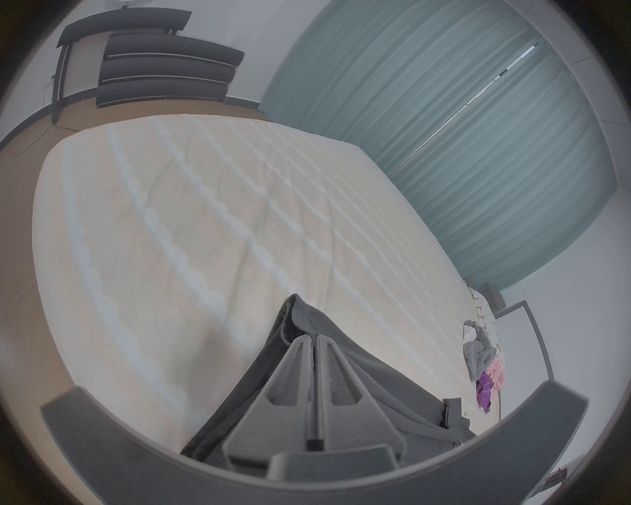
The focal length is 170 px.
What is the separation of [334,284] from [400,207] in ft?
2.438

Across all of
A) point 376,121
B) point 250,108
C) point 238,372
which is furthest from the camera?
point 250,108

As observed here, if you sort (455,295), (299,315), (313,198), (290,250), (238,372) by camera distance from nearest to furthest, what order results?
(238,372), (299,315), (290,250), (313,198), (455,295)

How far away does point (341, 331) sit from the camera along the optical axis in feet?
0.623

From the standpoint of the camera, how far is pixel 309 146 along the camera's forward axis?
494 mm

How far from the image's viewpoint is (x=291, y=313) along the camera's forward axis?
16.1 centimetres

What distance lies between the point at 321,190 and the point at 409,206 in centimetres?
91.4

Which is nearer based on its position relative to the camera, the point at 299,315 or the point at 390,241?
the point at 299,315

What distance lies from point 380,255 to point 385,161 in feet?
4.425

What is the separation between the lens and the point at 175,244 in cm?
13.6

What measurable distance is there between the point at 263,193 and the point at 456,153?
1.618 m

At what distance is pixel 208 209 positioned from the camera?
0.178m

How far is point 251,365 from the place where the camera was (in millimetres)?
125

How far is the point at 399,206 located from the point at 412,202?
0.765 m

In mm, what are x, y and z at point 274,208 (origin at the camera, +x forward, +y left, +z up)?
(246, 60, 66)

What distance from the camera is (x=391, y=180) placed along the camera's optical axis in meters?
1.381

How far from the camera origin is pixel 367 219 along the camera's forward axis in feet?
1.430

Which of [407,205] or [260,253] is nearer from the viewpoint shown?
[260,253]

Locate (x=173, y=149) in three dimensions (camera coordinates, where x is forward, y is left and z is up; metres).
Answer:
(0.181, 0.207, 0.152)

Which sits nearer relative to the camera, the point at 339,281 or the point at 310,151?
the point at 339,281

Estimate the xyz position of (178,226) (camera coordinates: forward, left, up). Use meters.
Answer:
(0.146, 0.139, 0.027)

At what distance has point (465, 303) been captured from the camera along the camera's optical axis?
0.756 m

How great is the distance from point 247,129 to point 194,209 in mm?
291
